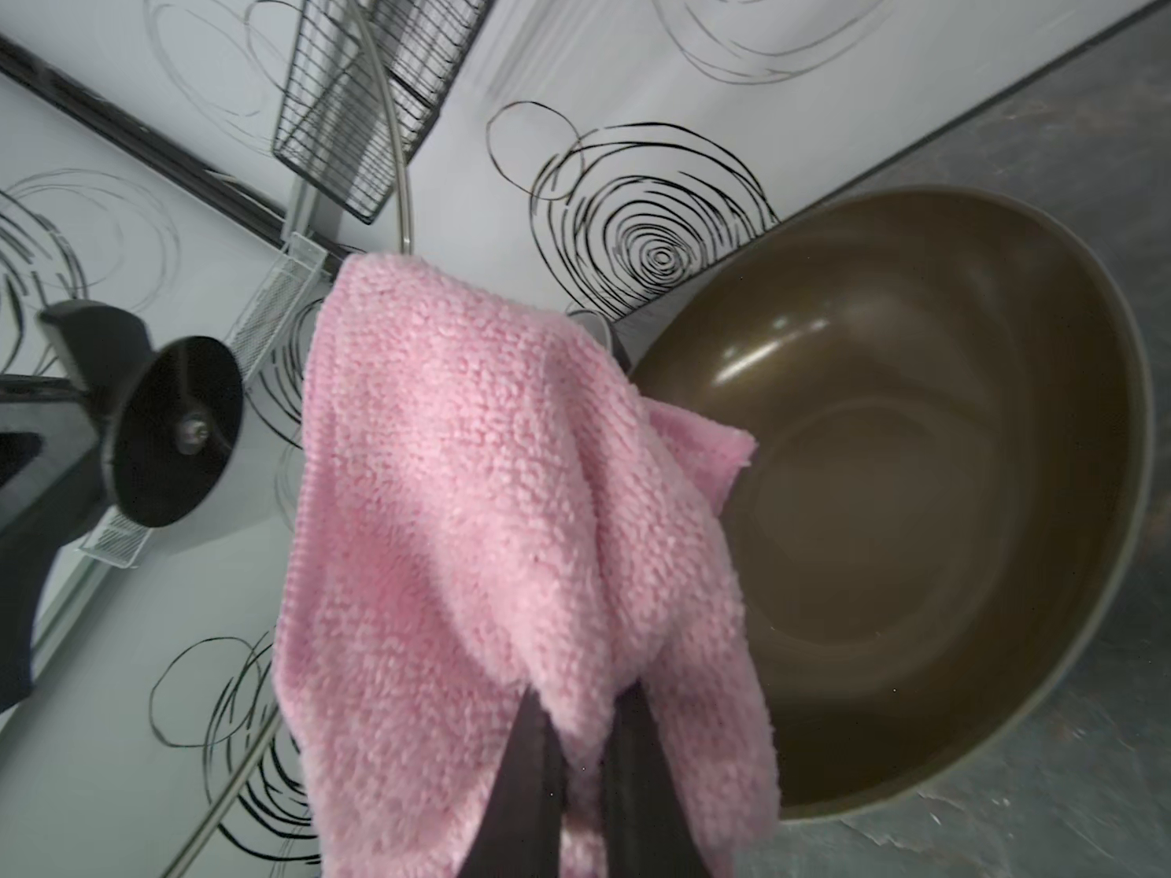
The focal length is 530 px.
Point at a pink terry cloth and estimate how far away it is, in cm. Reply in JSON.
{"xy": [511, 551], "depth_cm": 8.2}
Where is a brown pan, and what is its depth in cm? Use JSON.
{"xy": [914, 341], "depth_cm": 29.7}
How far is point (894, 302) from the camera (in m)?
0.306
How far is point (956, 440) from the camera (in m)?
0.269
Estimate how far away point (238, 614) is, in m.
0.706
